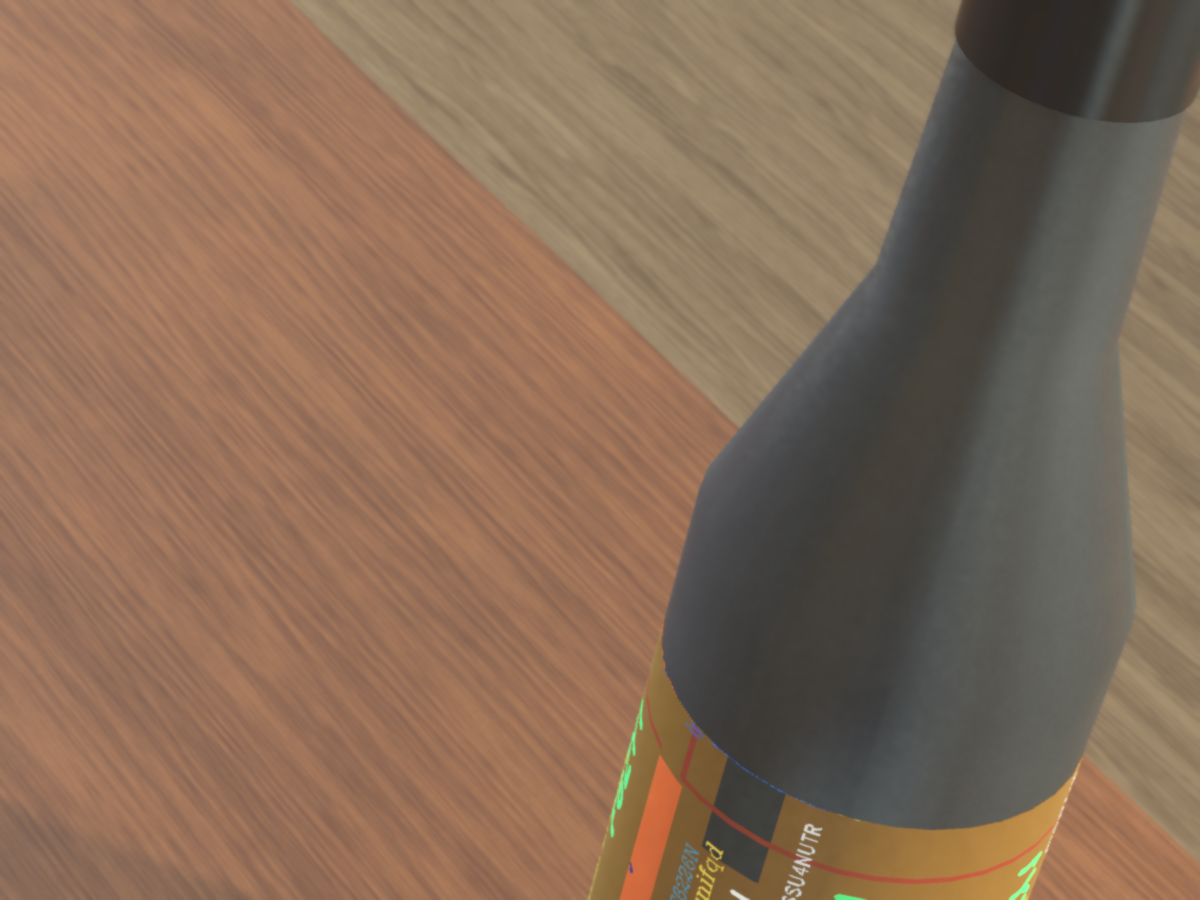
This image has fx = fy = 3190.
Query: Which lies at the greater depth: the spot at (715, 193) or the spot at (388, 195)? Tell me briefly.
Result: The spot at (715, 193), by depth.
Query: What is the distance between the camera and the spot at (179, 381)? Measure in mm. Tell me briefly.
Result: It's 653 millimeters away.
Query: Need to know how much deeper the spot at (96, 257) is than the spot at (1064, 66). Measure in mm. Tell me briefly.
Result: By about 319 millimeters.
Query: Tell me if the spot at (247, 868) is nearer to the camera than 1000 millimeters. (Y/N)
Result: Y
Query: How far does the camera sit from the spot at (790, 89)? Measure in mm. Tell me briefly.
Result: I'd say 2185 millimeters.
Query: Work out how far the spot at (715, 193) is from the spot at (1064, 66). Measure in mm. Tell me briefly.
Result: Around 1698 millimeters, point to point.
